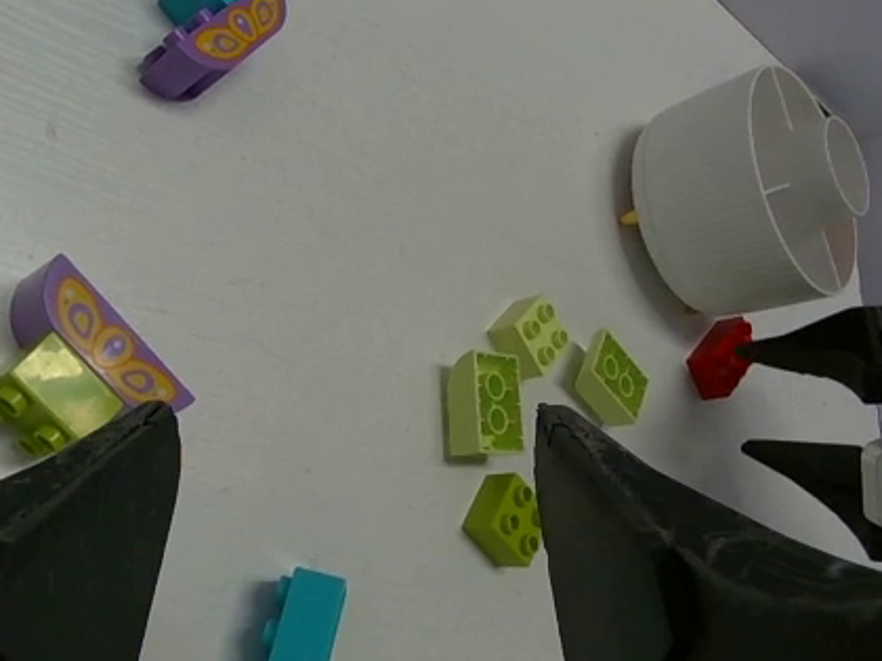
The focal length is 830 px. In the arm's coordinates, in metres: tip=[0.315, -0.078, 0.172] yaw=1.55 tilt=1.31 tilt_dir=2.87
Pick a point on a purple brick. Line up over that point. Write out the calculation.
Purple brick: pixel (55, 299)
Where the gripper would land: (29, 499)
Error right in the picture ≈ -0.012 m (measured in the arm's xy plane; from this camera angle, the point appears right of the landing spot)
Error up in the picture ≈ 0.056 m
Picture right, in the arm's axes = (cos(yaw), sin(yaw)) = (cos(1.55), sin(1.55)) = (0.021, 1.000)
Picture up, in the arm's axes = (-sin(yaw), cos(yaw)) = (-1.000, 0.021)
Move = error right × picture right + error up × picture up = -0.012 × (0.021, 1.000) + 0.056 × (-1.000, 0.021) = (-0.056, -0.011) m
New position = tip + move = (0.315, -0.078) + (-0.056, -0.011) = (0.259, -0.089) m
Distance to move = √((-0.056)² + (-0.011)²) = 0.057 m
Lined up before moving (within 0.02 m)? 0.057 ≥ 0.02, so no
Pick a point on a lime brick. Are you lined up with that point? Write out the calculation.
Lime brick: pixel (498, 521)
Where the gripper would land: (29, 499)
Error right in the picture ≈ 0.204 m
Error up in the picture ≈ 0.006 m (measured in the arm's xy plane; from this camera angle, the point appears below the landing spot)
Picture right, in the arm's axes = (cos(yaw), sin(yaw)) = (cos(1.55), sin(1.55)) = (0.021, 1.000)
Picture up, in the arm's axes = (-sin(yaw), cos(yaw)) = (-1.000, 0.021)
Move = error right × picture right + error up × picture up = 0.204 × (0.021, 1.000) + 0.006 × (-1.000, 0.021) = (-0.002, 0.204) m
New position = tip + move = (0.315, -0.078) + (-0.002, 0.204) = (0.313, 0.126) m
Distance to move = √((-0.002)² + 0.204²) = 0.204 m
Lined up (within 0.02 m)? 0.204 ≥ 0.02, so no
